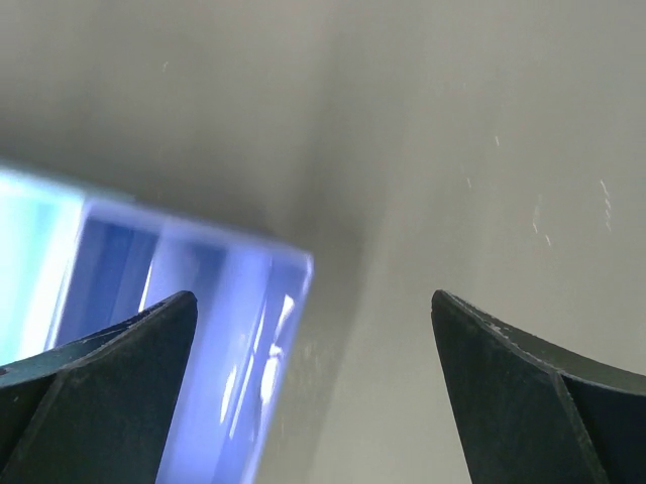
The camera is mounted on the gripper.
Looking at this photo, what's the depth of point (610, 231)?
Answer:
24.2 cm
Looking at this photo, what's the depth of point (409, 361)?
Answer:
22.5 cm
Looking at this photo, what's the depth of point (80, 185)?
Answer:
18.3 cm
Looking at this photo, what's the depth of point (243, 372)?
Answer:
20.6 cm
